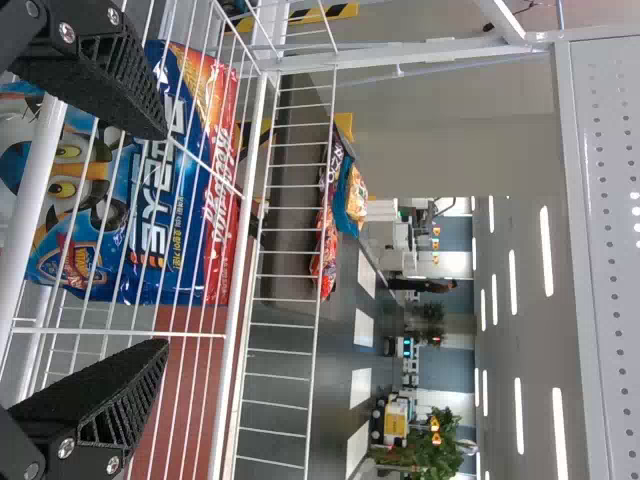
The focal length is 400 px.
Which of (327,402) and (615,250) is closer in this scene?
(615,250)

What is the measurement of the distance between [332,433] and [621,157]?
15.720 feet

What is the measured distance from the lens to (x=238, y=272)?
0.446 meters

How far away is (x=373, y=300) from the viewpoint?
713.5 cm

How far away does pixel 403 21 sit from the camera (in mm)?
1766

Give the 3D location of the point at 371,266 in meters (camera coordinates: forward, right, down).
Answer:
(7.065, 0.840, 0.516)

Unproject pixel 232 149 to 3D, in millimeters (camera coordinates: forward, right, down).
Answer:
(455, -106, -102)

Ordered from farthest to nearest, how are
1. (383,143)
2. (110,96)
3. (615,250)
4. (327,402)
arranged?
(327,402) → (383,143) → (615,250) → (110,96)

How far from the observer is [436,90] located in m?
1.591

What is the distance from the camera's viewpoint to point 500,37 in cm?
42.9

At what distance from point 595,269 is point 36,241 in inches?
20.10

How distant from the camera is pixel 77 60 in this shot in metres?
0.102

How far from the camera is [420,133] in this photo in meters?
1.643

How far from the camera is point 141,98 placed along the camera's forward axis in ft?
0.429

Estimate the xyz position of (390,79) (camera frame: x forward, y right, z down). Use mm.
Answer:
(1658, 278, -669)

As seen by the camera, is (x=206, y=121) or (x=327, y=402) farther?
(x=327, y=402)

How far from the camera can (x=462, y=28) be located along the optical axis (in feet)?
5.458

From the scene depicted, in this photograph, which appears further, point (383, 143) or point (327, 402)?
point (327, 402)

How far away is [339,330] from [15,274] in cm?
483.4

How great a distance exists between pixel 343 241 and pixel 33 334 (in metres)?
4.740

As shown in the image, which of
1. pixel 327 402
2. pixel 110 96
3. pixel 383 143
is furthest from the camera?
pixel 327 402

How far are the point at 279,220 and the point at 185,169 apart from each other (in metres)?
0.649

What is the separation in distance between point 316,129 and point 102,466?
1.316 meters
